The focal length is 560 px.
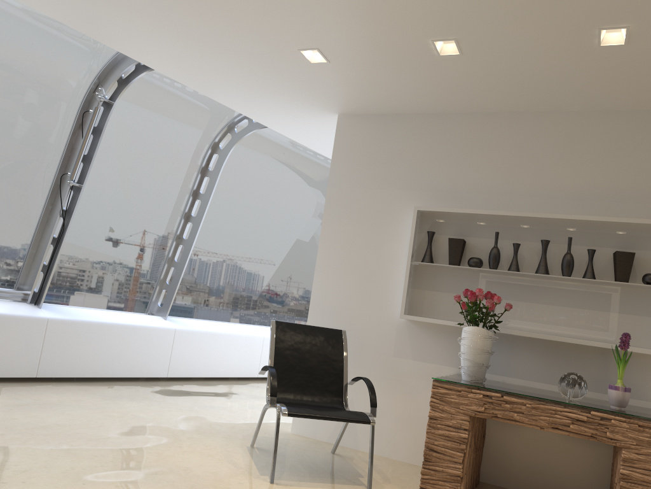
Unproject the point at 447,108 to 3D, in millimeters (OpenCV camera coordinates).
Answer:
(1027, -1139, 4731)

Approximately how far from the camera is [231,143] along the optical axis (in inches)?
263

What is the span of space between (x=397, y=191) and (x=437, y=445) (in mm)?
2152

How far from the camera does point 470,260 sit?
14.3 ft

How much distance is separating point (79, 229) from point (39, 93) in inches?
56.9

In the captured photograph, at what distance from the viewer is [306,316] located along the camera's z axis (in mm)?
9318

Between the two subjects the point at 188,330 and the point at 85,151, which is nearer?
the point at 85,151

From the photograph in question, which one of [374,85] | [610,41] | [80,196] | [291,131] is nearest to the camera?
[610,41]

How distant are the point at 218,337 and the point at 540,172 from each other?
4.50 meters

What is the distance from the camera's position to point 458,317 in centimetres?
433

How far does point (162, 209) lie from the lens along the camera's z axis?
6.66 m

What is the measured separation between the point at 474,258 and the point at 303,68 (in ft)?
6.47

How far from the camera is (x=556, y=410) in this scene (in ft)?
11.2

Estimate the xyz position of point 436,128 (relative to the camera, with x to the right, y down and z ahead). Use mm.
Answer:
(953, -997, 4843)

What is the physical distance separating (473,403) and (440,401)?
0.21m

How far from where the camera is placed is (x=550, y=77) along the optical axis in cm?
391

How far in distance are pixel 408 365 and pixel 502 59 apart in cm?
242

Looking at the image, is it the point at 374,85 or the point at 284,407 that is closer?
the point at 284,407

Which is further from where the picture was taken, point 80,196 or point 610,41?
point 80,196

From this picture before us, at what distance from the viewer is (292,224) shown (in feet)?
27.4

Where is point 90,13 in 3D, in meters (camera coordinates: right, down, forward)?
(-1.65, -1.63, 3.97)

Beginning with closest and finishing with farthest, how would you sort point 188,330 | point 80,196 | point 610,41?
point 610,41
point 80,196
point 188,330

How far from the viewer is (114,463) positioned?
3390 mm
